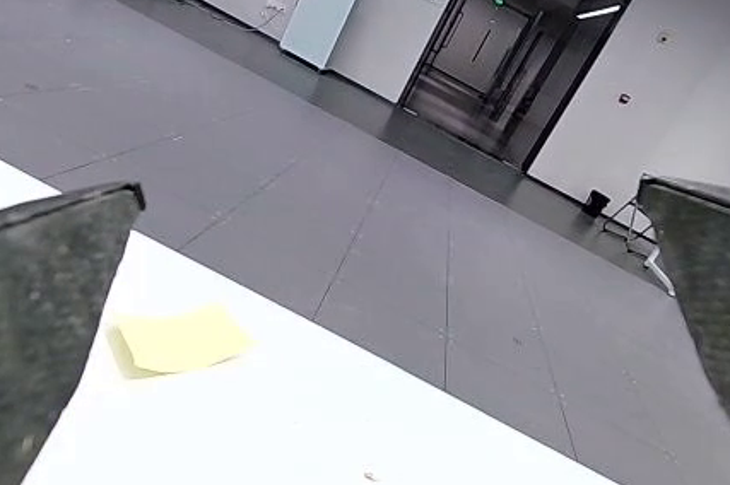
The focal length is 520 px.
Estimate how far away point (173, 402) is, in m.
0.313
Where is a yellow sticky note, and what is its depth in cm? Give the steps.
Pixel: (204, 337)
Edges: (126, 347), (243, 332)
Apparent size = sqrt((243 - 126)^2 + (347 - 332)^2) = 118 px
Actual size ≈ 7.9 cm
Distance = focal length * actual size / apparent size = 520 * 7.9 / 118 = 34.8 cm
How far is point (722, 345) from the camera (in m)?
0.074
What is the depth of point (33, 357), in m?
0.069
